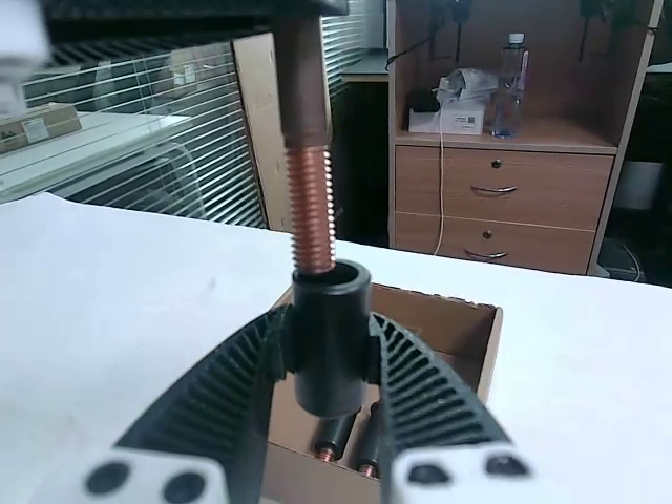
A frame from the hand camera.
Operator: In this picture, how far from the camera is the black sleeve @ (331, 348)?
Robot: roughly 129 millimetres
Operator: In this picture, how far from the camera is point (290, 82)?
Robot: roughly 113 millimetres
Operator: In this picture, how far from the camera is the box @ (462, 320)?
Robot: roughly 373 millimetres
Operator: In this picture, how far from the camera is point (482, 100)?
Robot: roughly 1546 millimetres
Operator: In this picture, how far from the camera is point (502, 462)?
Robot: roughly 80 millimetres
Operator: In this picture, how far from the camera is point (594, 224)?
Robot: roughly 1470 millimetres
